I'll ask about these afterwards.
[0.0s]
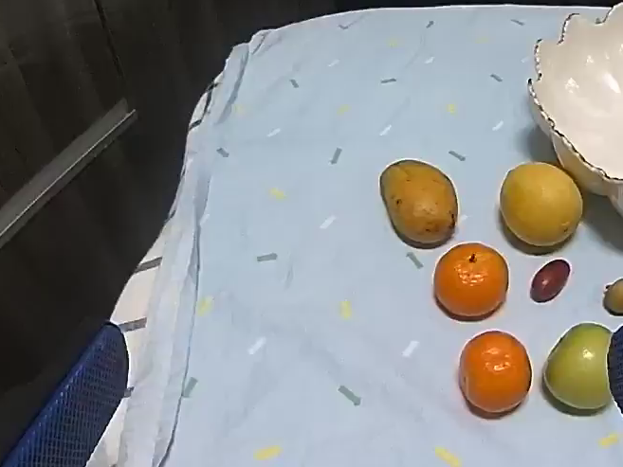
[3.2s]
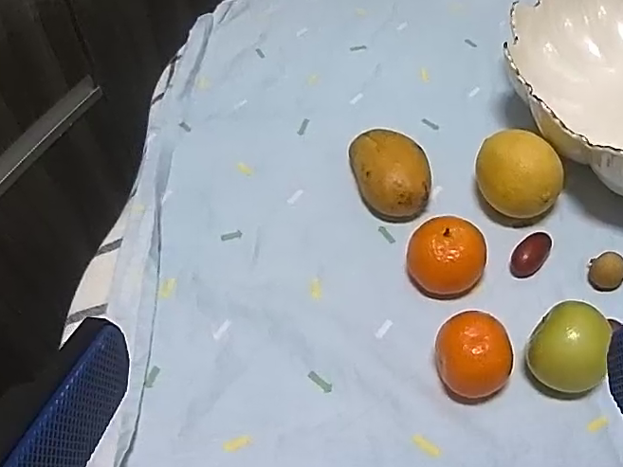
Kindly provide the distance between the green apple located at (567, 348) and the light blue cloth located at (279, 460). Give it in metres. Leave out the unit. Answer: 0.157
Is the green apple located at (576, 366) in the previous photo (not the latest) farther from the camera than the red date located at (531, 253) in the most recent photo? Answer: no
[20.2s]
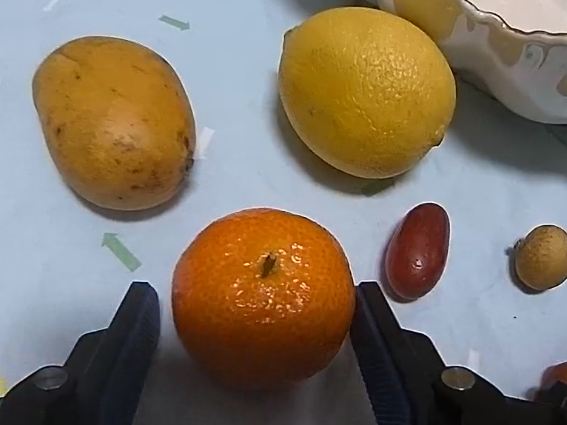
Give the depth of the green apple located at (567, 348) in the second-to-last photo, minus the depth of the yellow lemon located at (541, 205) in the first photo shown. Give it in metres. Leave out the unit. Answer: -0.102
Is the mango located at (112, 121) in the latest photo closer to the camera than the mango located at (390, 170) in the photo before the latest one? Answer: yes
